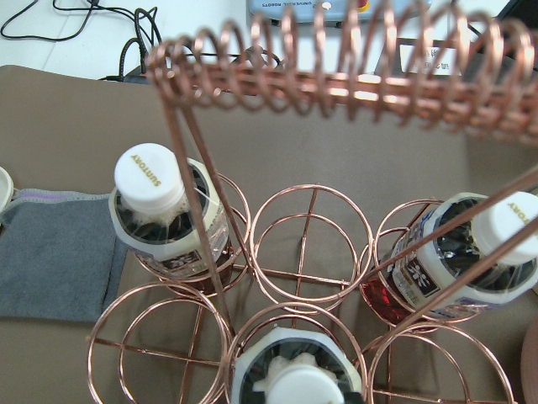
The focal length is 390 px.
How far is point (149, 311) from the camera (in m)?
0.330
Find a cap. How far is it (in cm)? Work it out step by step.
Location: (148, 181)
Opposite edges: (138, 144), (157, 213)
Span in the image = √((157 - 138)² + (213 - 144)²) = 72 px
Real span ≈ 3.5 cm
Distance = focal length × real span / span in the image = 390 × 3.5 / 72 = 19.0 cm
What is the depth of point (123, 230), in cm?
21.4
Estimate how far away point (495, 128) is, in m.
0.075
